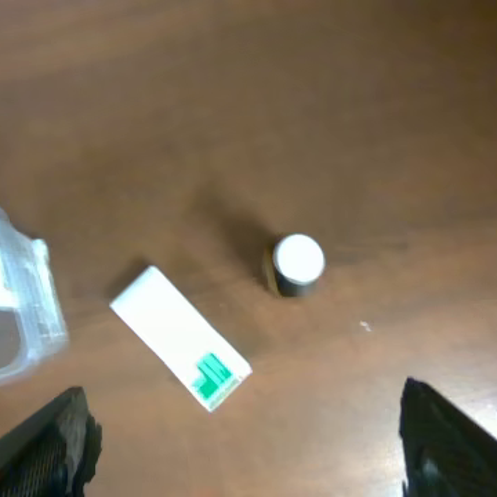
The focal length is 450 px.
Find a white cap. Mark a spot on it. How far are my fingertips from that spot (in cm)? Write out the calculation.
Where the fingertips would meet: pixel (225, 411), depth ≈ 9.5 cm
White cap: pixel (300, 260), depth ≈ 31.5 cm
Ahead = object depth - fingertip depth = 31.5 - 9.5 = 22.0 cm
Right of the fingertips ≈ 5.2 cm
Down from the fingertips ≈ -2.5 cm
Total distance = √(ahead² + right² + down²) = √(22.0² + 5.2² + (-2.5)²) = 22.7 cm
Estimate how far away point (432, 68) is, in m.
0.452
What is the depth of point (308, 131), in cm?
44.2
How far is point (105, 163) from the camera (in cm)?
44.0
